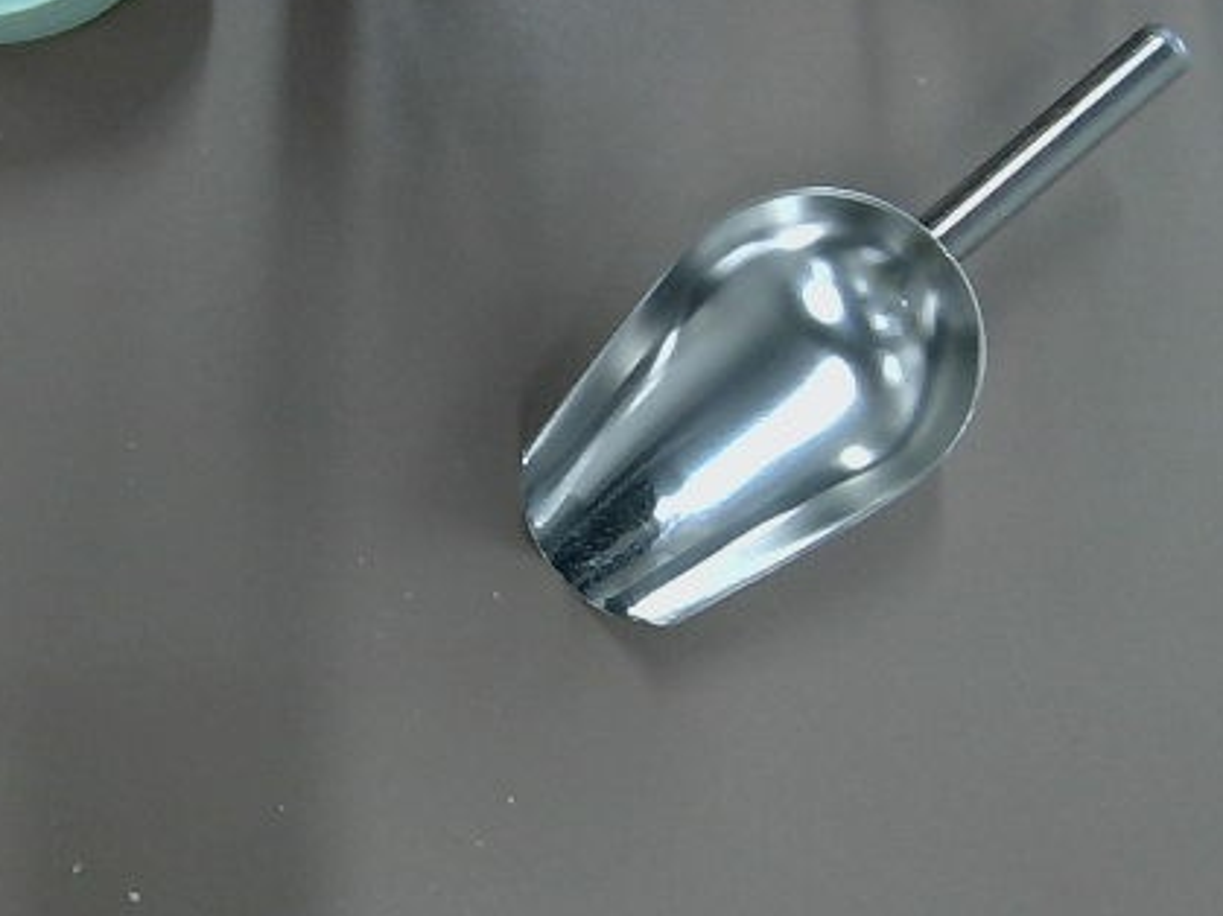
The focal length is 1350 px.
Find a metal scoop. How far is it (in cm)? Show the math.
Location: (792, 377)
Edge pixels: (580, 591), (1141, 30)
Size in pixels = √((1141 - 580)² + (591 - 30)²) = 793 px
Real size ≈ 24.0 cm
Depth = focal length × real size / size in pixels = 1350 × 24.0 / 793 = 40.9 cm
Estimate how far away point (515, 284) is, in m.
0.44
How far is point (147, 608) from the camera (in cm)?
42.5
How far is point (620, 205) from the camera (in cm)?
44.9
